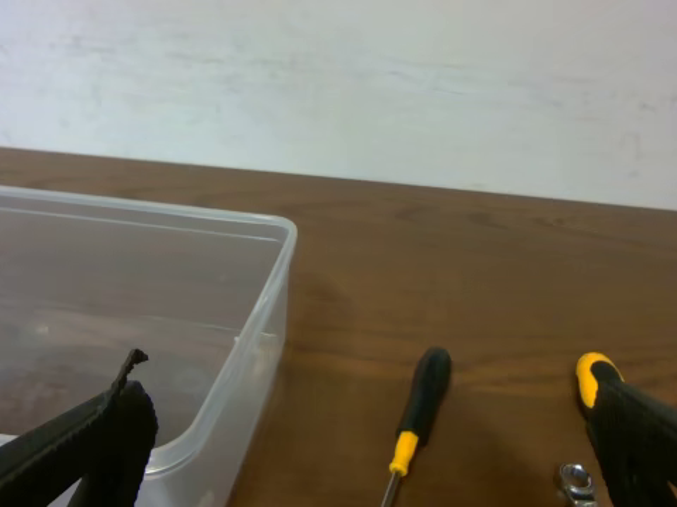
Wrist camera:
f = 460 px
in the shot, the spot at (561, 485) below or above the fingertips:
below
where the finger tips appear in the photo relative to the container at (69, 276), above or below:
below
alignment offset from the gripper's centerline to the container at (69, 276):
left by 234 mm, down by 94 mm
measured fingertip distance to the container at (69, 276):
348 mm
